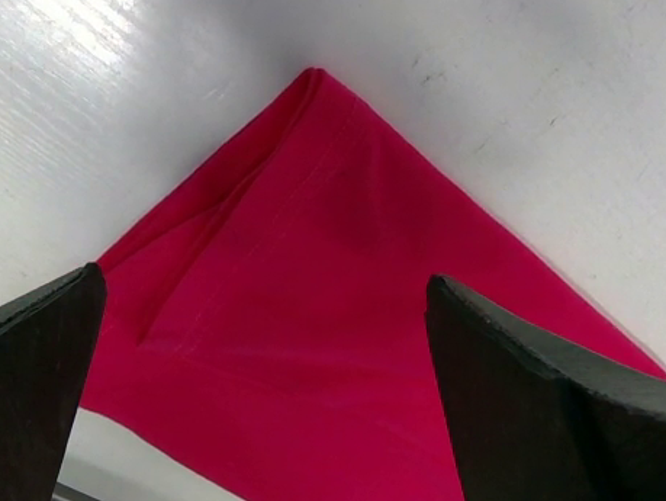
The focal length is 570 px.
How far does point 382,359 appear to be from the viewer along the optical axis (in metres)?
0.261

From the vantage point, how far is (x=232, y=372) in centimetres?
25.5

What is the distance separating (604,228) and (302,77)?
0.140 m

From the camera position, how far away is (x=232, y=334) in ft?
0.795

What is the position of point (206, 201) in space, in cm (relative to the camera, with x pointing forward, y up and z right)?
(20.9, 1.8, -4.7)

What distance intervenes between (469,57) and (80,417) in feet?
0.775

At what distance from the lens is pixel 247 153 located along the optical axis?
199mm

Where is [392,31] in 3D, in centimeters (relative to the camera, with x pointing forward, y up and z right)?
(18.5, 7.2, 1.9)

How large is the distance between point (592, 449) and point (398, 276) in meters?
0.165

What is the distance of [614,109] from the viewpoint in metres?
0.210

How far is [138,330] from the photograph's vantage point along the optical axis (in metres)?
0.236

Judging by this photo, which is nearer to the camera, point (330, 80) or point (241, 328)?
point (330, 80)

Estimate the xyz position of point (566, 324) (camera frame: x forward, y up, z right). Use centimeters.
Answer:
(26.4, -3.3, 10.4)

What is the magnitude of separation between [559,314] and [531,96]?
104 mm

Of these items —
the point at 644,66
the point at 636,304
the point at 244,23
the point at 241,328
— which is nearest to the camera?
the point at 244,23

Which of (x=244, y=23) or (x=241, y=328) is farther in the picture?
(x=241, y=328)

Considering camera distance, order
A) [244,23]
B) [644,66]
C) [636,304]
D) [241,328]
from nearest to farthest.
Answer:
[244,23] → [644,66] → [241,328] → [636,304]

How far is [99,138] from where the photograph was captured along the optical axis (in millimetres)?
193

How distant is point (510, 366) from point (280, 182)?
0.123m

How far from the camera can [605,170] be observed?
224mm

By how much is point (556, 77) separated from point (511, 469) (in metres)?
0.148

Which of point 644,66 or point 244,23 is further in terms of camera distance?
point 644,66

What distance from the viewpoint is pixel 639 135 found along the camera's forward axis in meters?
0.217
